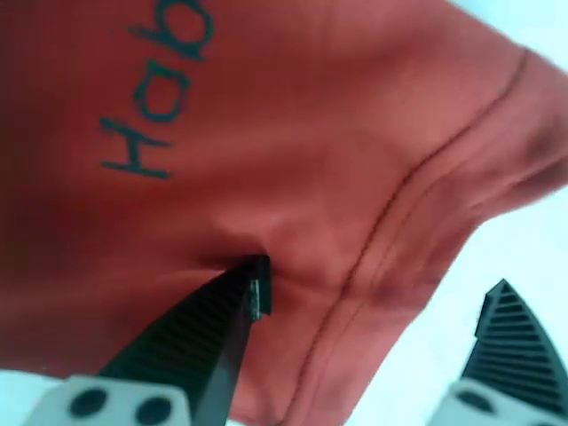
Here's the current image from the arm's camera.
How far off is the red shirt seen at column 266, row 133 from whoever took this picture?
12 centimetres.
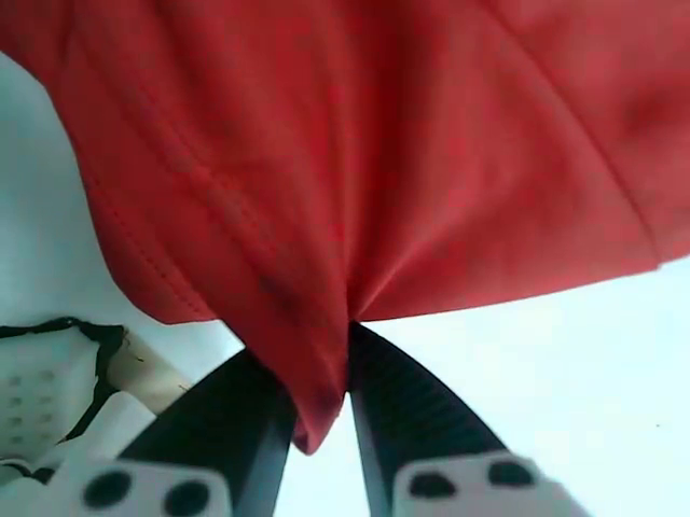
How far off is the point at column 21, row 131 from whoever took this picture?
12 centimetres.
